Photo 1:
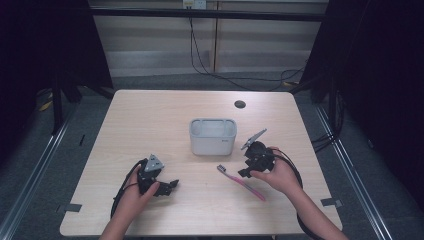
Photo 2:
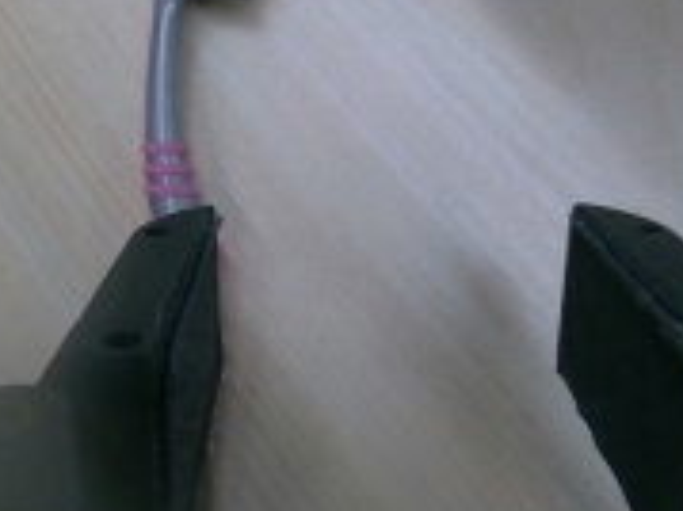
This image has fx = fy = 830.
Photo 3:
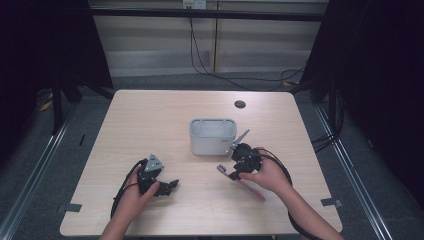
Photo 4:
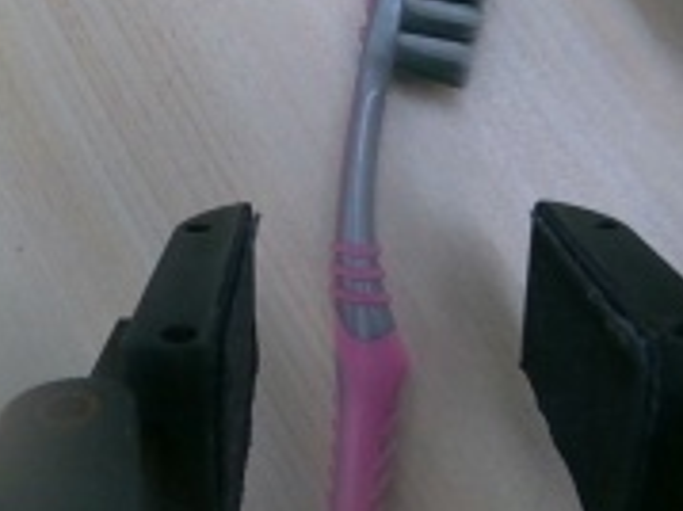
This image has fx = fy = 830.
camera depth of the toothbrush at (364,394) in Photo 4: 126 millimetres.
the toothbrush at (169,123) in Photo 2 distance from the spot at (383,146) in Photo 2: 36 millimetres.
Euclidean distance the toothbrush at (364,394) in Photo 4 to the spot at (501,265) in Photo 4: 30 millimetres.
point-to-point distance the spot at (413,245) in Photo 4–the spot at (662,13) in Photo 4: 55 millimetres.
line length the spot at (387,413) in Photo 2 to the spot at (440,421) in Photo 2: 9 millimetres.
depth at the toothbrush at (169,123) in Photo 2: 135 millimetres.
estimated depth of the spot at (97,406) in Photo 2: 72 millimetres.
